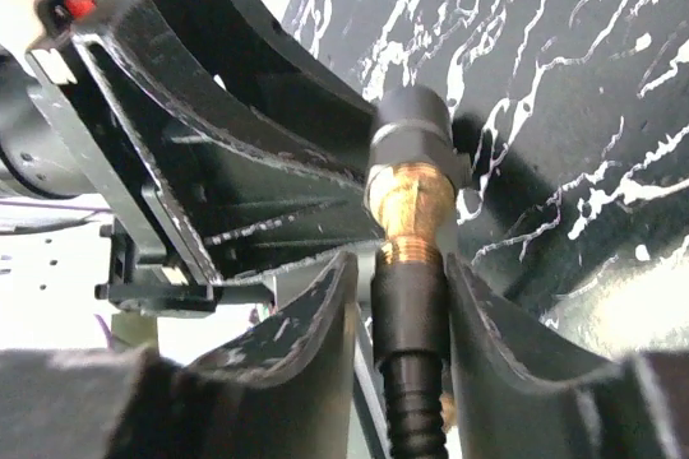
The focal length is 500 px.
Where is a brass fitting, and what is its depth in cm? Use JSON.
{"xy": [410, 195], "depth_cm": 14.2}
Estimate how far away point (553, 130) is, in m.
0.248
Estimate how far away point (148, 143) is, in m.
0.136
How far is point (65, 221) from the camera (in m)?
0.383
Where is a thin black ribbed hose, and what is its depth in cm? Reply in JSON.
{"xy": [414, 385], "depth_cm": 11.1}
